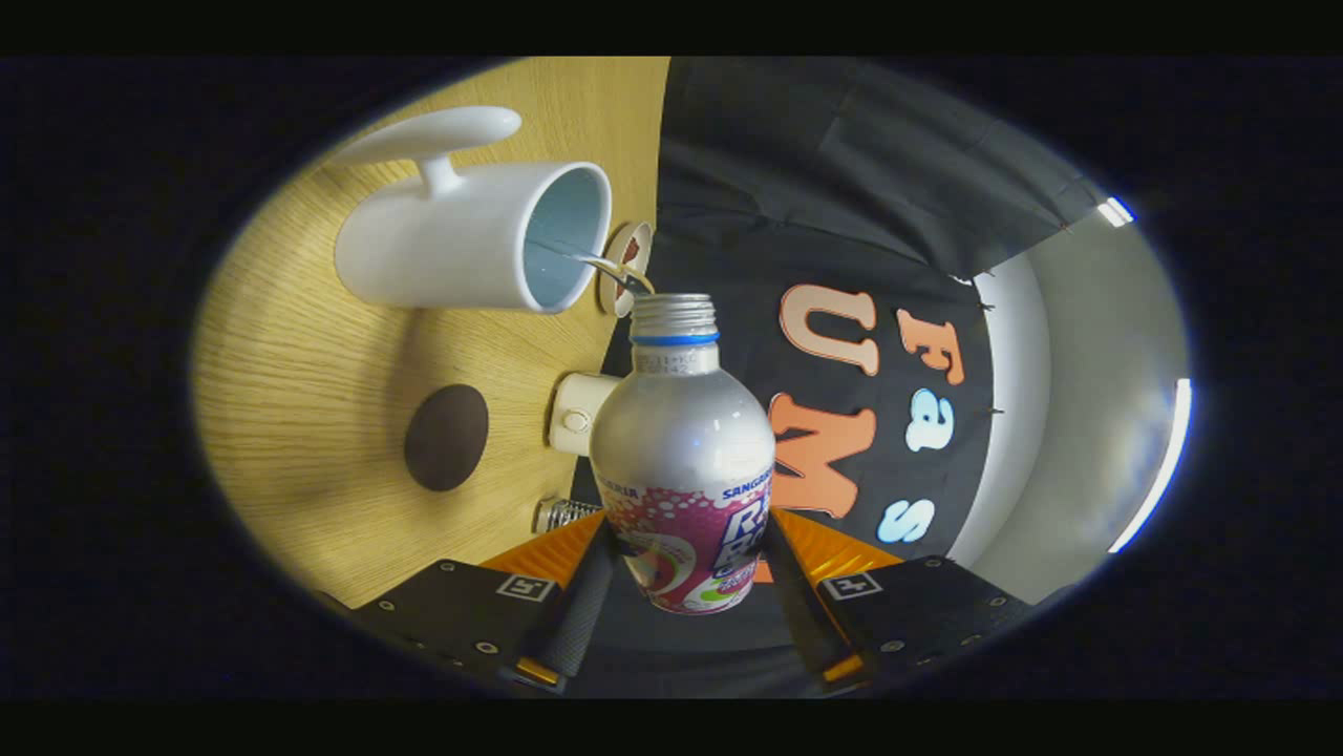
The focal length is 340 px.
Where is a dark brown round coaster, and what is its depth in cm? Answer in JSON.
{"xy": [449, 423], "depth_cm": 22.0}
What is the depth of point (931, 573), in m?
0.07
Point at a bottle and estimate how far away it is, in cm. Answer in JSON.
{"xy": [683, 437], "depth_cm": 9.6}
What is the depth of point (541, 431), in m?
0.40
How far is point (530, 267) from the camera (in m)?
0.16
